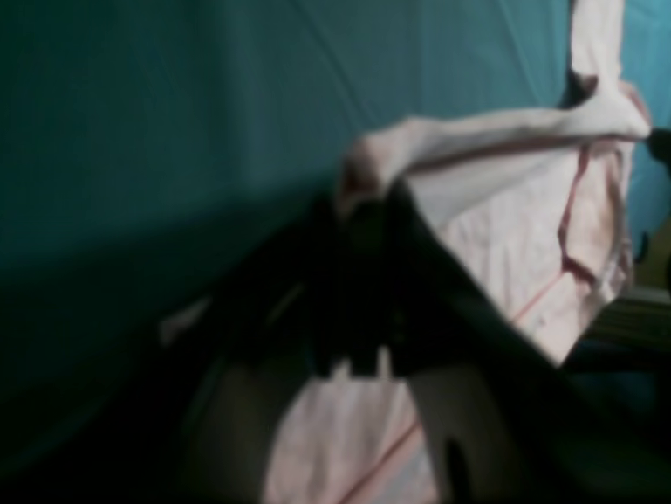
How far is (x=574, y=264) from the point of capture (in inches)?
20.10

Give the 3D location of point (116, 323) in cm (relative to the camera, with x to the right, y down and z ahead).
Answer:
(-7.2, 2.4, 16.1)

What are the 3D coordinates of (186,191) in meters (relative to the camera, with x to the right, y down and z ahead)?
(-0.053, -0.022, 0.173)

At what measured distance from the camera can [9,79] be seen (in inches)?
5.19

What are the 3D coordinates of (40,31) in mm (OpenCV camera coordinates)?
(-82, -61, 135)

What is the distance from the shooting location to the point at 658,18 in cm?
70.3

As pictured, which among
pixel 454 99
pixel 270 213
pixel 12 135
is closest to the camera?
pixel 12 135

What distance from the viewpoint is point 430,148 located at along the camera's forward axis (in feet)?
0.91

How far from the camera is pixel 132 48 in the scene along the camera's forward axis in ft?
0.50

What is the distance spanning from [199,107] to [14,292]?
0.272 ft

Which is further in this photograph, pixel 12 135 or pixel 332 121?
pixel 332 121

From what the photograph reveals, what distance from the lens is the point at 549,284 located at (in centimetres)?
46.1

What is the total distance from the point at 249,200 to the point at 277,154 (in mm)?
24

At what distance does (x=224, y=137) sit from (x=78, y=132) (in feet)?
0.17

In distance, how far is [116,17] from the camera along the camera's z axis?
5.86 inches

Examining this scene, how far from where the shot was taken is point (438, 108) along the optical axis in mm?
282

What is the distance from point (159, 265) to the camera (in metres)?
0.17

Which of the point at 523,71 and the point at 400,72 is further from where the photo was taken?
the point at 523,71

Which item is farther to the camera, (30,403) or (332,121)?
(332,121)

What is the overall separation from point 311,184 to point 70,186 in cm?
9.9

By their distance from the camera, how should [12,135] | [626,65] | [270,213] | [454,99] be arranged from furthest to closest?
[626,65]
[454,99]
[270,213]
[12,135]

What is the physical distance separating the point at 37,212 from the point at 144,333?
5.2 centimetres

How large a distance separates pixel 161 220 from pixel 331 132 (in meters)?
0.09
